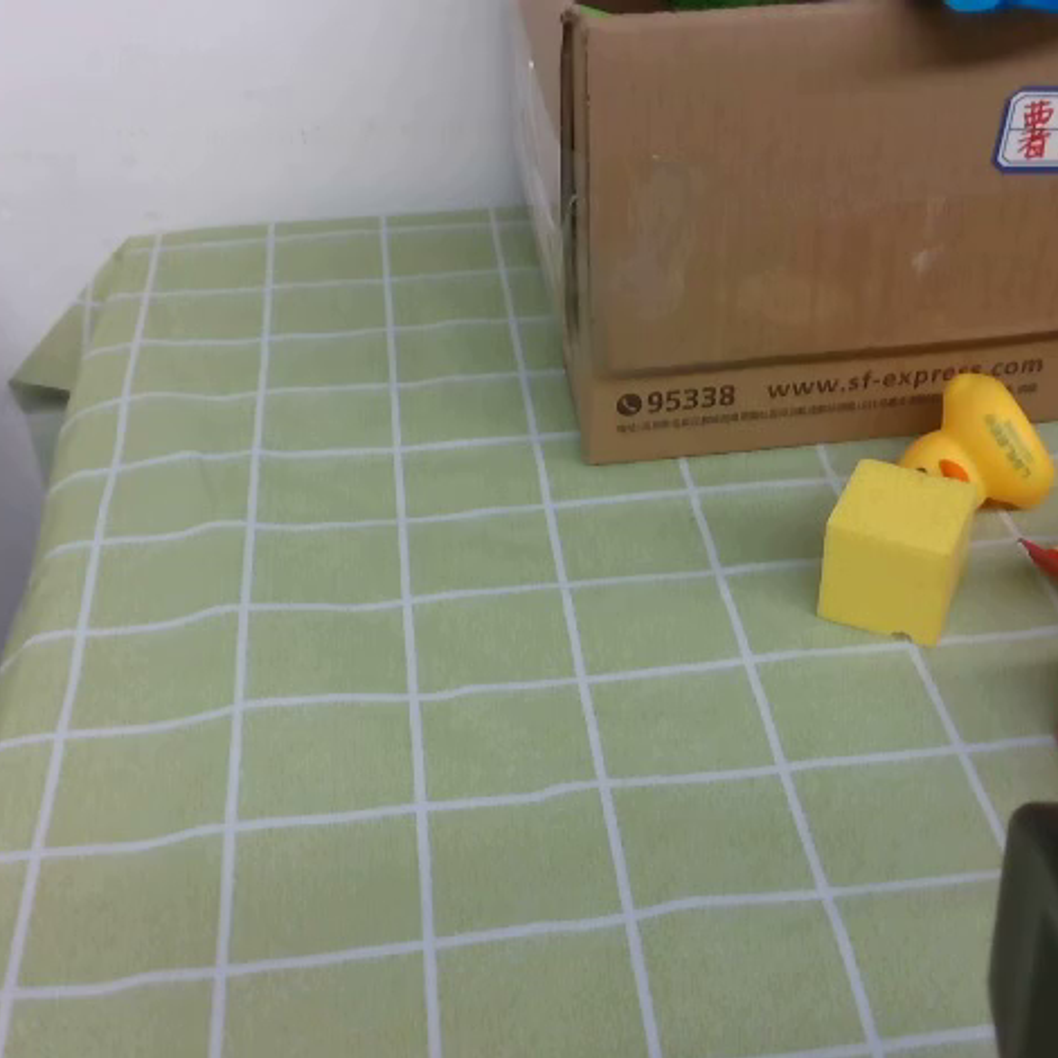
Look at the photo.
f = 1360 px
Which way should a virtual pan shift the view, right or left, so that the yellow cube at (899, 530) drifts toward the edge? left
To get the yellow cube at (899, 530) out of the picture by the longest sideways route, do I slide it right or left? left
